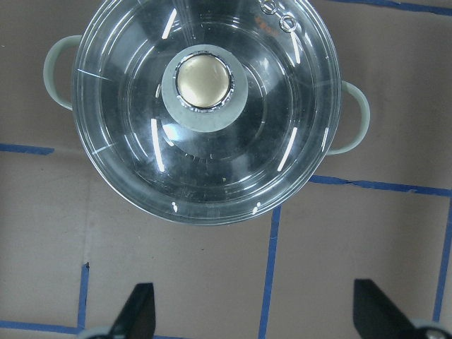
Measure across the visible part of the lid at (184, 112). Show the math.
Physical size ≈ 23.9 cm
Opposite edges: (74, 112), (339, 112)
Apparent size = 339 - 74 = 265 px
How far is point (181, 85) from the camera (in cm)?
23.8
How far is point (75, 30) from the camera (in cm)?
42.1
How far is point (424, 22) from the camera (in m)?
0.425
